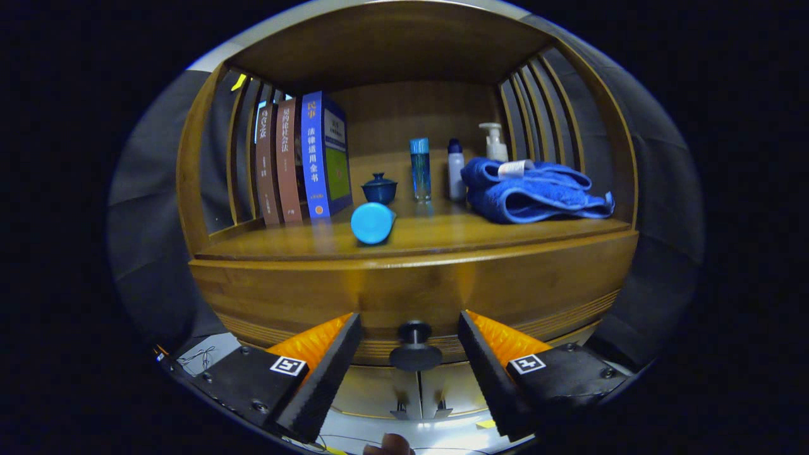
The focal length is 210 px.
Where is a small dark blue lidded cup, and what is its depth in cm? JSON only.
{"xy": [379, 188], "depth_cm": 35.8}
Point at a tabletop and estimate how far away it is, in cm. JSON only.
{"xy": [442, 237], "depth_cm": 16.2}
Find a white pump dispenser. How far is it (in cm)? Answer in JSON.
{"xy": [495, 141], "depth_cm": 34.9}
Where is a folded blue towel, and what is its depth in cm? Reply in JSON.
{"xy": [530, 193], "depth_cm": 17.4}
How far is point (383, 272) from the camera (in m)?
0.13
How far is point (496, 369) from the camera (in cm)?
6.7
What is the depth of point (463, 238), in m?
0.16
